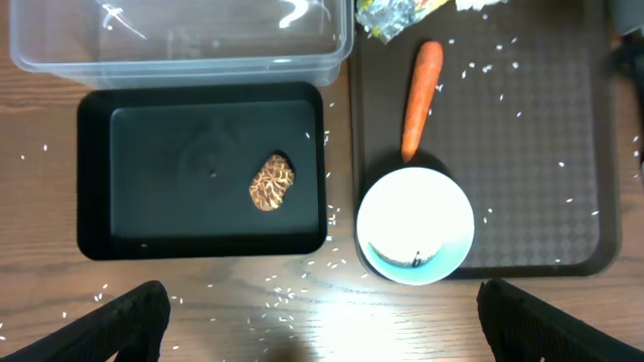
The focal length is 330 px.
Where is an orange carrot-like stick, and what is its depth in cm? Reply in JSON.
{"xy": [428, 66], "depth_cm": 36.1}
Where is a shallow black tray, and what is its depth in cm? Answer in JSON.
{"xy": [177, 144], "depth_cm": 39.0}
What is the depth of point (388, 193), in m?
0.352
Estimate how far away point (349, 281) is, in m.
0.381
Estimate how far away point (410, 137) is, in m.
0.369
